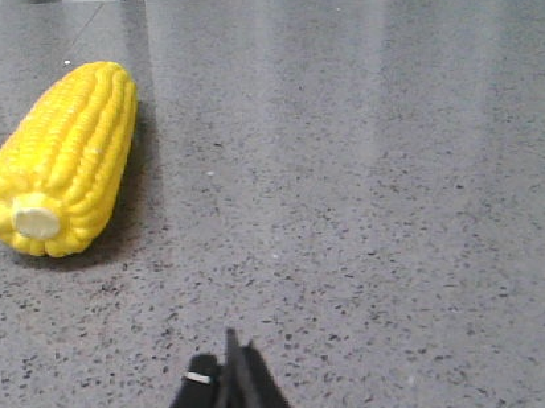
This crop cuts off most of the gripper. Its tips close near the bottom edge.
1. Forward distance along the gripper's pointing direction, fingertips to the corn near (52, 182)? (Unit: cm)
Still 13.2 centimetres.
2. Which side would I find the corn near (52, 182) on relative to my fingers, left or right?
From what I can see, left.
